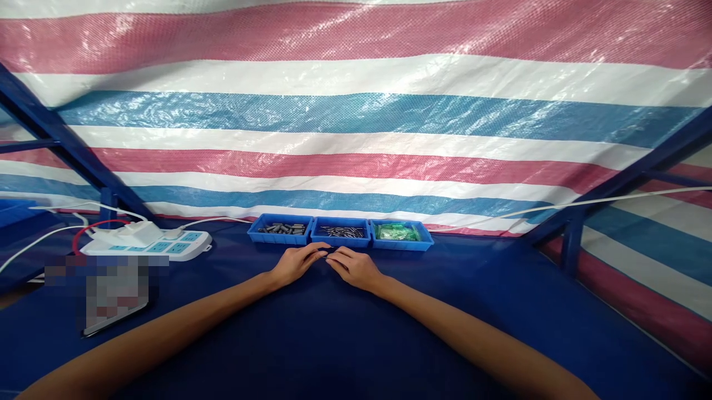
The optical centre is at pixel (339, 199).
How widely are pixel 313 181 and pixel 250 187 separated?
0.15m

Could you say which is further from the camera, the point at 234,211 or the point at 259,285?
the point at 234,211

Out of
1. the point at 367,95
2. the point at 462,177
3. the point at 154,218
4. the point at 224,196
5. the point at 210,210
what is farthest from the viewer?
the point at 154,218

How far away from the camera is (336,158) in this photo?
1.198ft

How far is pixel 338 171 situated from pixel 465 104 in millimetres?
268

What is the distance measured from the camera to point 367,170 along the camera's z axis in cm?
39.3

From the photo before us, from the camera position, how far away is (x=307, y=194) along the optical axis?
0.45 meters

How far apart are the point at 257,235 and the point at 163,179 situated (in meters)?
0.30

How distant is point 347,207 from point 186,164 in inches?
15.91

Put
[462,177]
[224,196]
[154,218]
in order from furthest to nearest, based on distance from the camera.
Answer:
[154,218] → [224,196] → [462,177]

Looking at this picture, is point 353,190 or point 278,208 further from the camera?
point 278,208

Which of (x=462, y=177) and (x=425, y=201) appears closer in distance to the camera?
(x=462, y=177)

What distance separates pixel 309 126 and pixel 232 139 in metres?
0.17

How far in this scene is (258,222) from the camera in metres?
0.46

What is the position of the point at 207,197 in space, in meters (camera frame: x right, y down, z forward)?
(-0.341, -0.006, 0.450)

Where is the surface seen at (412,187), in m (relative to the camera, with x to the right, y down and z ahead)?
(0.174, -0.037, 0.414)

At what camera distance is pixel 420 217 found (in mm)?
494

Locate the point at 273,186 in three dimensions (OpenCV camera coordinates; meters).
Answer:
(-0.160, -0.042, 0.422)

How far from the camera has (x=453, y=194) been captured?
426 mm

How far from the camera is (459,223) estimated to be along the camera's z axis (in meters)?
0.51

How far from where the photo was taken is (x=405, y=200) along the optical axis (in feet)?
1.47

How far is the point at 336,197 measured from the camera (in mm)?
446

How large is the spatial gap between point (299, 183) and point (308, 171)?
0.05 m
